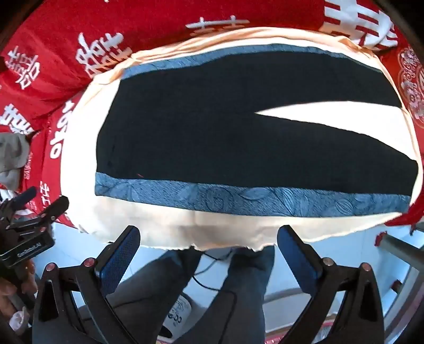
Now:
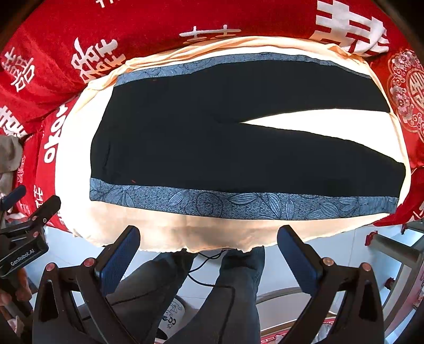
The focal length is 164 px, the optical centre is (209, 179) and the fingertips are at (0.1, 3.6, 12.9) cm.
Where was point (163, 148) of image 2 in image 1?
[172, 141]
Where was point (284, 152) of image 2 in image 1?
[300, 145]
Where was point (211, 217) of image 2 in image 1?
[221, 213]
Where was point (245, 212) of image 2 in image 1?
[257, 208]
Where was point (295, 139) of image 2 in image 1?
[310, 132]
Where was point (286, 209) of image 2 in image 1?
[300, 205]
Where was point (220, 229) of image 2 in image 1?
[230, 226]
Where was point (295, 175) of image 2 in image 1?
[310, 170]
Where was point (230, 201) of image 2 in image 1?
[241, 196]
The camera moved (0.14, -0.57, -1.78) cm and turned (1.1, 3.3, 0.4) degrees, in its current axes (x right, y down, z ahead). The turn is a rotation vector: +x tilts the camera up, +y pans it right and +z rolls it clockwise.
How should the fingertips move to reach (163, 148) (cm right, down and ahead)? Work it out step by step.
Same point in image 1: (172, 141)
Lens distortion: small
With the camera's turn undone = (172, 141) rotated by (-1.1, -3.3, -0.4) degrees = (162, 144)
Shift in y = 144 - 148 = -4 px, too small to triangulate
Estimated depth ≈ 32.3 cm
Right of the camera ≈ -9.5 cm
Down from the camera ≈ -6.3 cm
From the fingertips = (right, down, depth) - fingertips = (-9.5, -6.3, 32.3) - (0.1, 3.6, 12.9) = (-9.6, -9.9, 19.4) cm
Would closing now pinch that exact spot? no
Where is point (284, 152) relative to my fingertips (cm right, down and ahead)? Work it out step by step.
Same point in image 1: (300, 145)
Lens distortion: too large to triangulate
Estimated depth ≈ 28.1 cm
Right of the camera ≈ 14.0 cm
Down from the camera ≈ -5.0 cm
From the fingertips = (right, down, depth) - fingertips = (14.0, -5.0, 28.1) - (0.1, 3.6, 12.9) = (13.9, -8.6, 15.2) cm
Would closing now pinch that exact spot? no
